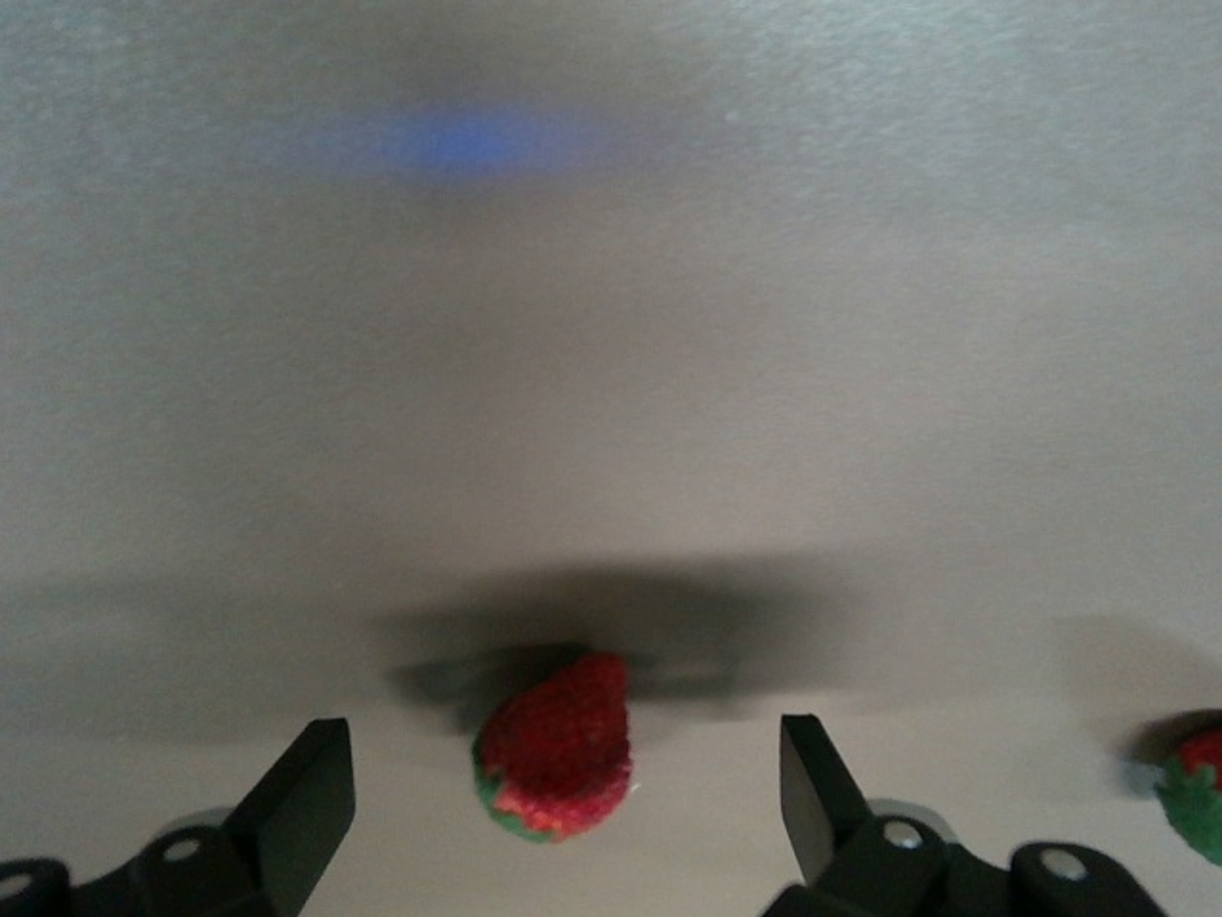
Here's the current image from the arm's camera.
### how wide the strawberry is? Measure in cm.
3.2 centimetres

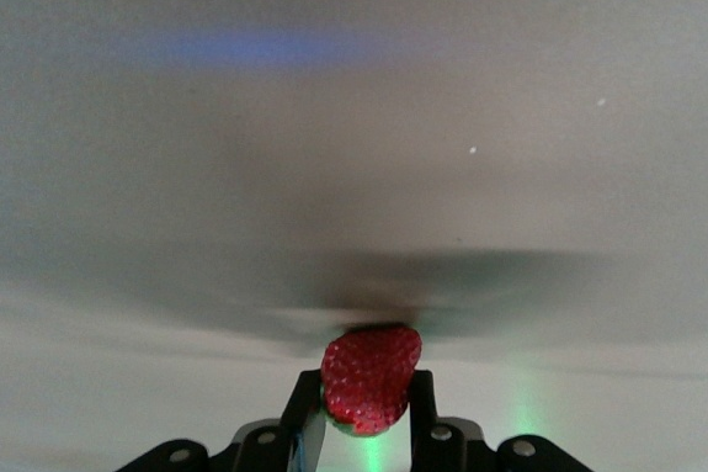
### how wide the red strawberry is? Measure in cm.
2.7 centimetres

